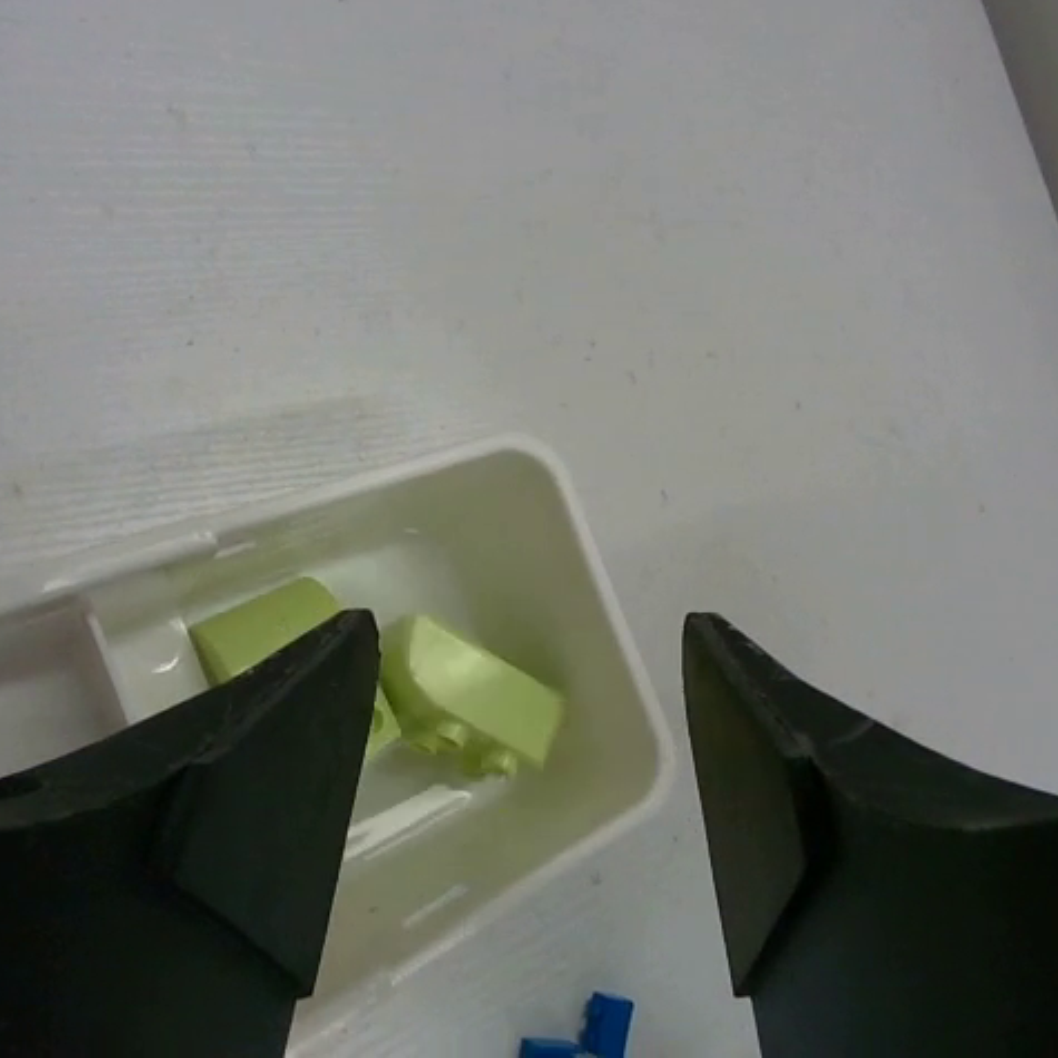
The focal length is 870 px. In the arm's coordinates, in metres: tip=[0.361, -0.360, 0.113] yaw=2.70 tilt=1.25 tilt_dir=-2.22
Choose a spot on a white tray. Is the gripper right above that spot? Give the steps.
White tray: at (14, 673)
Spot straight below the gripper: (390, 681)
Error right in the picture: about -0.078 m
Error up in the picture: about -0.001 m
Picture right, in the arm's axes = (cos(yaw), sin(yaw)) = (cos(2.70), sin(2.70)) = (-0.904, 0.427)
Picture up, in the arm's axes = (-sin(yaw), cos(yaw)) = (-0.427, -0.904)
Move = error right * picture right + error up * picture up = -0.078 * (-0.904, 0.427) + (-0.001) * (-0.427, -0.904) = (0.071, -0.032) m
New position = tip + move = (0.361, -0.360) + (0.071, -0.032) = (0.432, -0.392) m
Length of the move = sqrt(0.071^2 + (-0.032)^2) = 0.078 m
Lined up (within 0.02 m)? 0.078 >= 0.02, so no
